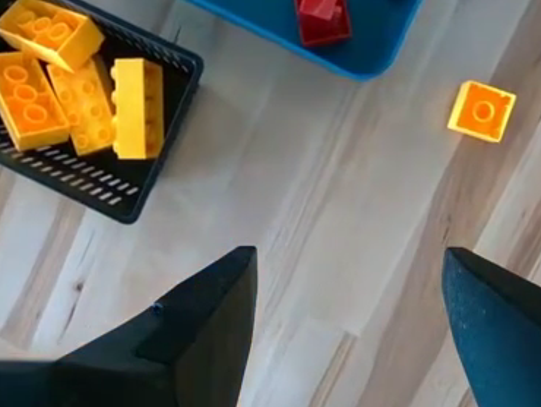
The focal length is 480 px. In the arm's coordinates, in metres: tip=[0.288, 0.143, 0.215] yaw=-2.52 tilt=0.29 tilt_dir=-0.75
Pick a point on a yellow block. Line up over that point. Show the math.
Yellow block: pixel (138, 73)
Where the gripper would land: (349, 194)
Error right in the picture ≈ -0.136 m
Error up in the picture ≈ 0.080 m
Picture right, in the arm's axes = (cos(yaw), sin(yaw)) = (cos(-2.52), sin(-2.52)) = (-0.813, -0.582)
Picture up, in the arm's axes = (-sin(yaw), cos(yaw)) = (0.582, -0.813)
Move = error right * picture right + error up * picture up = -0.136 * (-0.813, -0.582) + 0.080 * (0.582, -0.813) = (0.157, 0.014) m
New position = tip + move = (0.288, 0.143) + (0.157, 0.014) = (0.445, 0.157) m
Length of the move = sqrt(0.157^2 + 0.014^2) = 0.158 m
Lined up before the move (within 0.02 m)? 0.158 >= 0.02, so no
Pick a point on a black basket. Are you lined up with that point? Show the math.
Black basket: pixel (108, 183)
Where the gripper would land: (349, 194)
Error right in the picture ≈ -0.165 m
Error up in the picture ≈ 0.009 m
Picture right, in the arm's axes = (cos(yaw), sin(yaw)) = (cos(-2.52), sin(-2.52)) = (-0.813, -0.582)
Picture up, in the arm's axes = (-sin(yaw), cos(yaw)) = (0.582, -0.813)
Move = error right * picture right + error up * picture up = -0.165 * (-0.813, -0.582) + 0.009 * (0.582, -0.813) = (0.139, 0.089) m
New position = tip + move = (0.288, 0.143) + (0.139, 0.089) = (0.427, 0.232) m
Length of the move = sqrt(0.139^2 + 0.089^2) = 0.165 m
Lined up (within 0.02 m)? 0.165 >= 0.02, so no
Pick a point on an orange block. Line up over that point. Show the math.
Orange block: pixel (481, 110)
Where the gripper would land: (349, 194)
Error right in the picture ≈ 0.088 m
Error up in the picture ≈ 0.056 m
Picture right, in the arm's axes = (cos(yaw), sin(yaw)) = (cos(-2.52), sin(-2.52)) = (-0.813, -0.582)
Picture up, in the arm's axes = (-sin(yaw), cos(yaw)) = (0.582, -0.813)
Move = error right * picture right + error up * picture up = 0.088 * (-0.813, -0.582) + 0.056 * (0.582, -0.813) = (-0.039, -0.097) m
New position = tip + move = (0.288, 0.143) + (-0.039, -0.097) = (0.249, 0.046) m
Length of the move = sqrt((-0.039)^2 + (-0.097)^2) = 0.105 m
Lined up before the move (within 0.02 m)? 0.105 >= 0.02, so no
